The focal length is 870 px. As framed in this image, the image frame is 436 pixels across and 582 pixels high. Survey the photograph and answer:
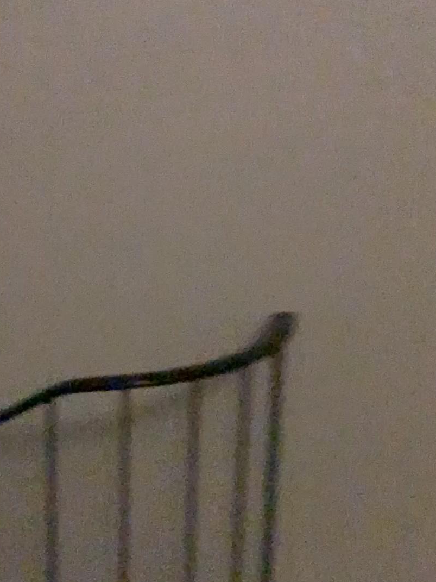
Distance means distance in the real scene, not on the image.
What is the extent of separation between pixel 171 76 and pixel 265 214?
0.36 metres

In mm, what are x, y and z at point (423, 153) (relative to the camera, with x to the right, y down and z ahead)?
(442, -294, 1901)

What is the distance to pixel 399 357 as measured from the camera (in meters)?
2.02

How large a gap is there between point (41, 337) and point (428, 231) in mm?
898

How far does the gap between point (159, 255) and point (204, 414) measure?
0.40 meters

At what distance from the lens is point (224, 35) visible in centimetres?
181

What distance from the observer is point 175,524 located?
2105mm

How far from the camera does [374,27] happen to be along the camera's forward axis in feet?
6.00

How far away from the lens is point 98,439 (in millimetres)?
2037

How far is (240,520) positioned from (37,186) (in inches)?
37.0

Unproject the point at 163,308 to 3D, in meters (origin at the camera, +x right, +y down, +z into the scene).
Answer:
(-0.12, 0.04, 1.96)

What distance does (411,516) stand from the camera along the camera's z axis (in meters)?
2.14

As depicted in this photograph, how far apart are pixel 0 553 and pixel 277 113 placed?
4.09 ft

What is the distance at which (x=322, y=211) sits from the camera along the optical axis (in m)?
1.92

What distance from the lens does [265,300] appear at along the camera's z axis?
1973 millimetres

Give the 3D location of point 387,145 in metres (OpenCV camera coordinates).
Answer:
(0.36, -0.31, 1.89)

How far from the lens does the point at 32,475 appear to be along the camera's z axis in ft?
6.74
